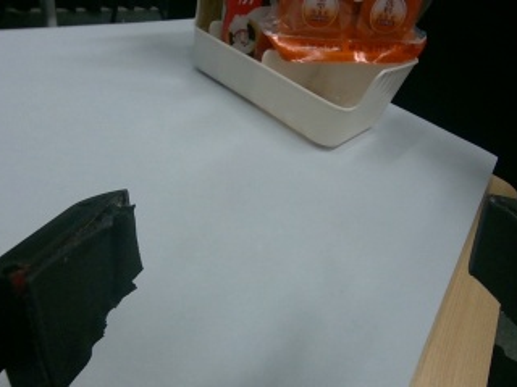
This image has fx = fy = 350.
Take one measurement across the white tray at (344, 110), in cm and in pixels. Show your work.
Physical size ≈ 23.0 cm
Edge pixels: (194, 53), (385, 107)
Apparent size = sqrt((385 - 194)^2 + (107 - 53)^2) = 198 px
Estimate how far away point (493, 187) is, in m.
0.442
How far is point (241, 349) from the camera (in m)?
0.185
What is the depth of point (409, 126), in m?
0.479
